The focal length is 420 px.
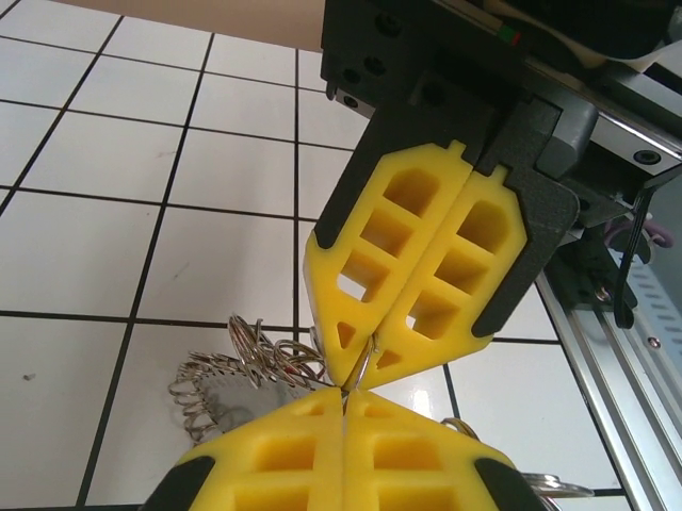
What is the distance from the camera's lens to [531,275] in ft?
0.325

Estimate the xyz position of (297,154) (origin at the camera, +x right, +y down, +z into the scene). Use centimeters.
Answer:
(-3.8, -9.5, 38.8)

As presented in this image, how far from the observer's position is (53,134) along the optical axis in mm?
336

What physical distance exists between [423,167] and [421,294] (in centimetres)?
3.0

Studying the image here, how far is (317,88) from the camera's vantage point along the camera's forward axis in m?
0.470

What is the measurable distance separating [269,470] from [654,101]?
0.389ft

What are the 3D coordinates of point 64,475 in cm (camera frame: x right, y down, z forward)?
(-13.0, 10.3, 19.8)

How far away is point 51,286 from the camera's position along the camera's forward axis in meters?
0.255

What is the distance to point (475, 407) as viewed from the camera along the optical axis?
0.267m

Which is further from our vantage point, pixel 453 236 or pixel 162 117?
pixel 162 117

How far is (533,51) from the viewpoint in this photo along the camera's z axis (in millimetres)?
96

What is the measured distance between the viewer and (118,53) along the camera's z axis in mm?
428

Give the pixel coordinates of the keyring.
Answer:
(359,375)

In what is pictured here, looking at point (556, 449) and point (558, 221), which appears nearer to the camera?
point (558, 221)

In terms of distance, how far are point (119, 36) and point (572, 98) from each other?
19.58 inches

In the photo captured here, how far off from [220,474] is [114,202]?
11.61 inches

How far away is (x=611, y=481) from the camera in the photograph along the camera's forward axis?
0.836 ft

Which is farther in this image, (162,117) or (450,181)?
(162,117)
